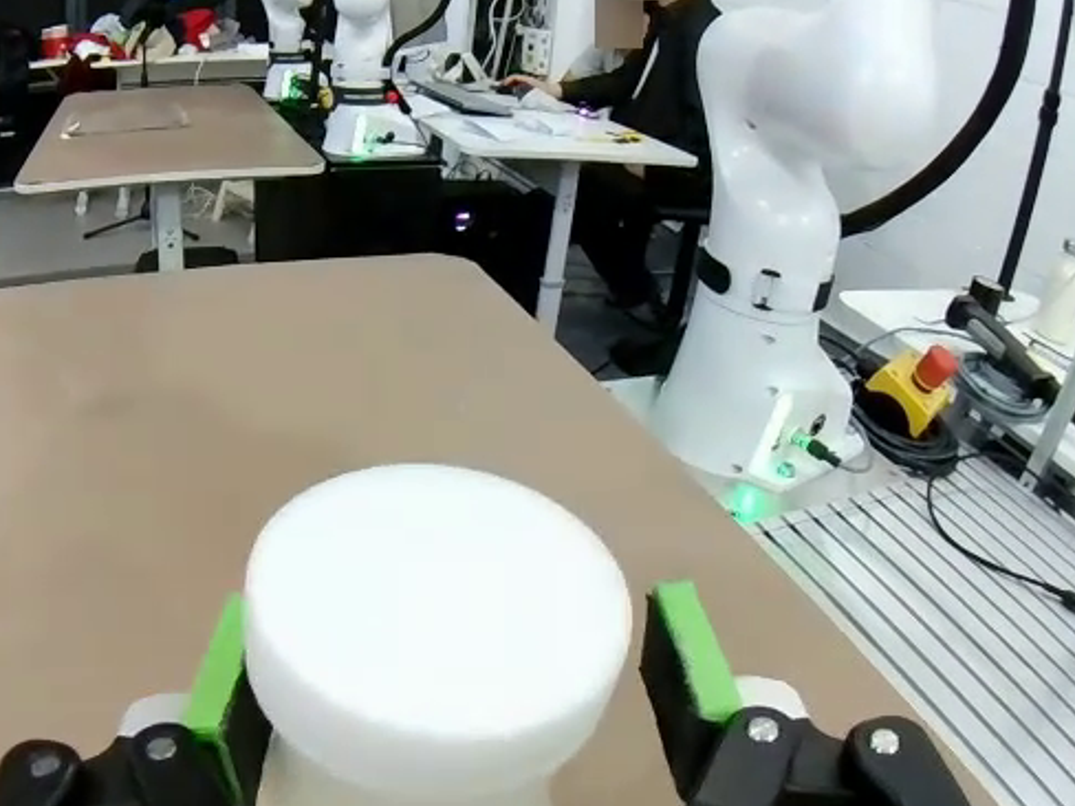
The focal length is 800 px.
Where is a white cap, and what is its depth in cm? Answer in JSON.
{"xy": [437, 633], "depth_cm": 10.0}
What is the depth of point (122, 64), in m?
3.020
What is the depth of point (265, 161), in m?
1.462
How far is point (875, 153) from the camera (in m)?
0.477
